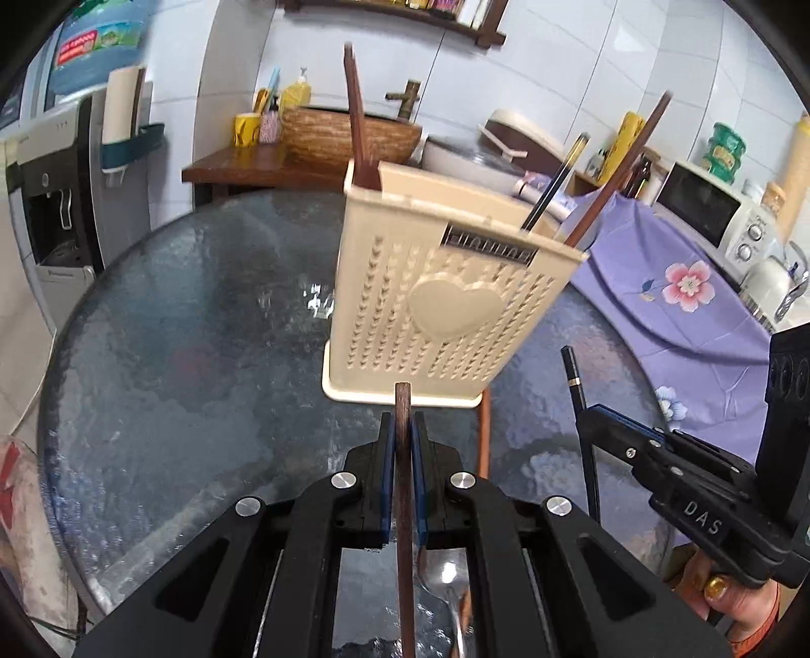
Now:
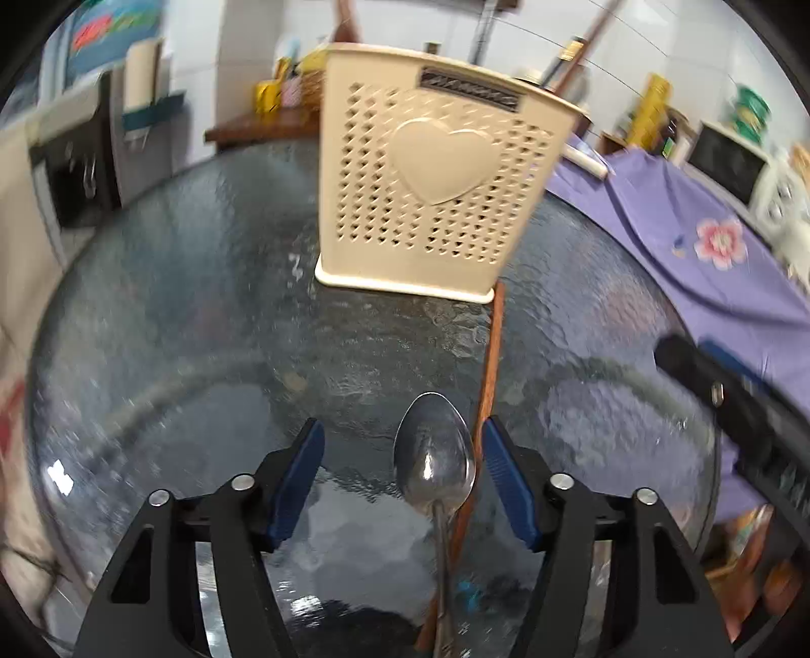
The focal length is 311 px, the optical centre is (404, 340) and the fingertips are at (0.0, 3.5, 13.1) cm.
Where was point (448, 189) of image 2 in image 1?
[455, 330]
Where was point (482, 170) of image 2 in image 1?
[488, 314]
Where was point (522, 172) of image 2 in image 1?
[523, 313]
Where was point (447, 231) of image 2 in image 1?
[448, 359]
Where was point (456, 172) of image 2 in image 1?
[464, 318]
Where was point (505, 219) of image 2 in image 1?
[501, 348]
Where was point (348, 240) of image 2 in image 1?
[357, 367]
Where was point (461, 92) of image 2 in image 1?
[480, 249]
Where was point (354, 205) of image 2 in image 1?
[366, 341]
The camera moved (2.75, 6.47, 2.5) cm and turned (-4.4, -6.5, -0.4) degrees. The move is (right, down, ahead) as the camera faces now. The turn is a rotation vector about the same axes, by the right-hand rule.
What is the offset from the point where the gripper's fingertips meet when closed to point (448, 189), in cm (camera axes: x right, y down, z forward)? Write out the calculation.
In image 1: (455, 330)
Lens distortion: too large to triangulate
Depth by eye ≈ 15.8 cm
Right of the camera ≈ 2.5 cm
Down from the camera ≈ -8.5 cm
Offset = (right, down, depth) - fingertips = (2.5, -8.5, 15.8) - (0.0, 3.5, 13.1) = (2.5, -12.0, 2.7) cm
Would closing now pinch that exact spot? no
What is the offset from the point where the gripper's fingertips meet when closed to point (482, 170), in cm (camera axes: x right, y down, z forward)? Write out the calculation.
In image 1: (488, 314)
Lens distortion: too large to triangulate
Depth by eye ≈ 14.8 cm
Right of the camera ≈ 4.3 cm
Down from the camera ≈ -9.3 cm
Offset = (right, down, depth) - fingertips = (4.3, -9.3, 14.8) - (0.0, 3.5, 13.1) = (4.3, -12.8, 1.7) cm
Would closing now pinch that exact spot? no
